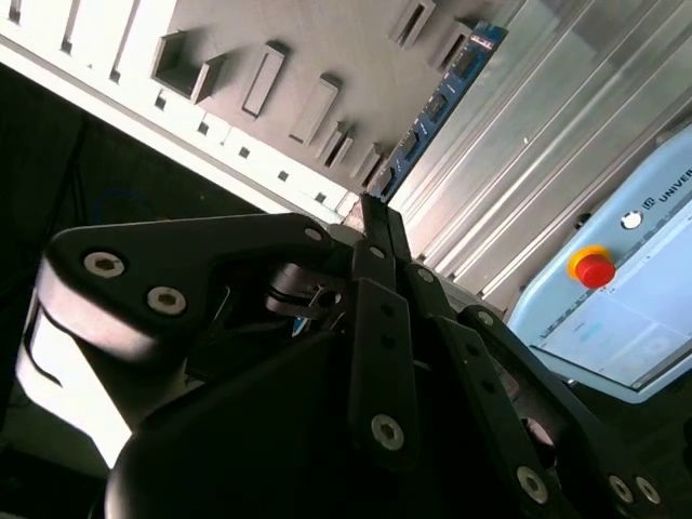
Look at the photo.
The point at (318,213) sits 41 cm from the camera.
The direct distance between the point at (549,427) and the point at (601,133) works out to 34 cm.
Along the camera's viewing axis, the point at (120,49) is 34 cm out.
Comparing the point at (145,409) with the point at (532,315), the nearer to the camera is the point at (145,409).
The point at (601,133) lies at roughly 36 cm from the camera.
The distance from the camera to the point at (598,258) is 36 cm.
